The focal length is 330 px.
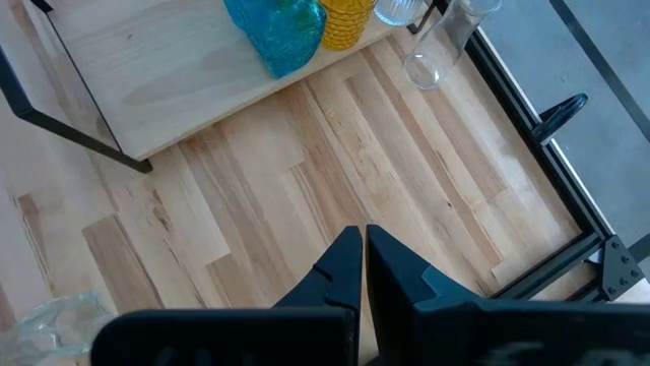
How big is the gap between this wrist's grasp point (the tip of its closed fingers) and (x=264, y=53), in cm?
26.0

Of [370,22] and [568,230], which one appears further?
[568,230]

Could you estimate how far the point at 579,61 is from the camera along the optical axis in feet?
5.046

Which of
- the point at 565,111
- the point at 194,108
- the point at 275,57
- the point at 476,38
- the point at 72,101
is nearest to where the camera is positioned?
the point at 275,57

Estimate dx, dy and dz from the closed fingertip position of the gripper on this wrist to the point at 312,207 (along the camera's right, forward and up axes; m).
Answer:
(-0.035, 0.292, -0.011)

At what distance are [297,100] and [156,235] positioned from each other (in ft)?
0.764

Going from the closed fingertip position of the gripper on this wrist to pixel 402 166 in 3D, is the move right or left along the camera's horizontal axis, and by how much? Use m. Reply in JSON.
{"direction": "right", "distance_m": 0.080}

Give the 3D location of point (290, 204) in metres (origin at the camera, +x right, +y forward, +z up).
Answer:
(-0.050, 0.398, -0.026)

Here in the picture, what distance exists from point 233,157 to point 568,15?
6.211ft

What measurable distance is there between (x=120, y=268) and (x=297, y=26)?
0.317 m

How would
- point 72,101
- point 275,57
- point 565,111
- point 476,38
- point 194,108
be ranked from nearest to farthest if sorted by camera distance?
point 275,57
point 194,108
point 72,101
point 565,111
point 476,38

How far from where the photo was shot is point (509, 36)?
151.5 centimetres

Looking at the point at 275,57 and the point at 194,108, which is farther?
the point at 194,108

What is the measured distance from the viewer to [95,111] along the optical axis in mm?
390

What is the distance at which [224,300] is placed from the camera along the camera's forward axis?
368mm

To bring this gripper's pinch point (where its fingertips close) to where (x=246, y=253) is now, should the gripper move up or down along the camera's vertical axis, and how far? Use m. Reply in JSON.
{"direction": "down", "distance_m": 0.063}

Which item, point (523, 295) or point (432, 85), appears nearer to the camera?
point (523, 295)

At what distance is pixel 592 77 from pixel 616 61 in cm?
16.9

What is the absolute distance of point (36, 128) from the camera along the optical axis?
378mm

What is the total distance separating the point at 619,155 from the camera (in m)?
1.473

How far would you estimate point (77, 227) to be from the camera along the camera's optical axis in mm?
363

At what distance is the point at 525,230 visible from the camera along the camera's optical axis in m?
0.429

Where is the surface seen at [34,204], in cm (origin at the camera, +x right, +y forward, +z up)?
(-33.2, 36.2, -2.4)

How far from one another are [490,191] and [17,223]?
55.9 cm

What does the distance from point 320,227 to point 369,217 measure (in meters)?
0.062

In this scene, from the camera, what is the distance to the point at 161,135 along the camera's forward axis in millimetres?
349

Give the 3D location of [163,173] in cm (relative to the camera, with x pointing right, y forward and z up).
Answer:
(-19.9, 38.6, 1.2)
